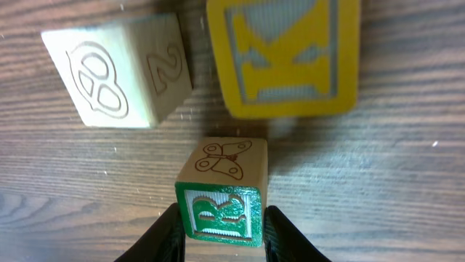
- If a hook dragged the white cube at pixel [120, 59] horizontally until it reached the nearer side edge of the picture, would it move right or left?
[a] left [b] right
- [a]
- Sliding the white cube at pixel [120, 59] straight sideways out of the frame, which way is the longer trip, left or right?
[a] right [b] left
- [a]
